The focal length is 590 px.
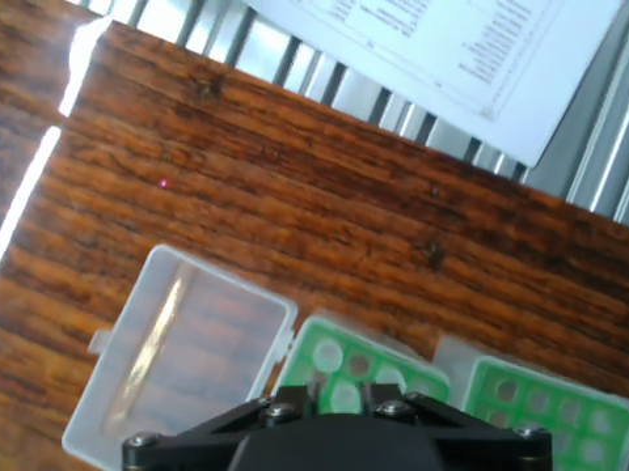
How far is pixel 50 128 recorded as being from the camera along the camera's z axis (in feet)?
1.520

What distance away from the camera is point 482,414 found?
1.034 feet

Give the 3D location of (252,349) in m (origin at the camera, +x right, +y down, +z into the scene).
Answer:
(-0.047, 0.087, 0.451)

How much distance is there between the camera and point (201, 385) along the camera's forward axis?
45.1cm

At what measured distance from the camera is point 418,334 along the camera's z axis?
0.451m

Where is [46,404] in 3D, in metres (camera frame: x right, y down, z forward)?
(-0.198, 0.126, 0.455)

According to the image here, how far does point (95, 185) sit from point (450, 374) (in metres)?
0.296

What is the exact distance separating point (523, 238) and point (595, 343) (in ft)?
0.319

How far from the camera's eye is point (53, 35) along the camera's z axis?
0.466 m

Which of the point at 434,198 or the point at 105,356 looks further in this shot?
the point at 434,198

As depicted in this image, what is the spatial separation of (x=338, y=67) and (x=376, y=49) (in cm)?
3.3

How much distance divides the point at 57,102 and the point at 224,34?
0.451ft

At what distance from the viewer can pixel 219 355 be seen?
0.452 metres

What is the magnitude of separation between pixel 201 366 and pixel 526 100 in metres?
0.324

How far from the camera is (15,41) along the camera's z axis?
0.467 metres

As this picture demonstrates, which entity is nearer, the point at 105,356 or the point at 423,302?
the point at 105,356

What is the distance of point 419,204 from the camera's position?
1.492ft

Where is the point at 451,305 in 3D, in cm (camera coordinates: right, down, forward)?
(10.6, 5.4, 45.1)

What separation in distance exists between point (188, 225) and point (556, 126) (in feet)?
0.972

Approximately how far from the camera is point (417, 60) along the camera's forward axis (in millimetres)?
459
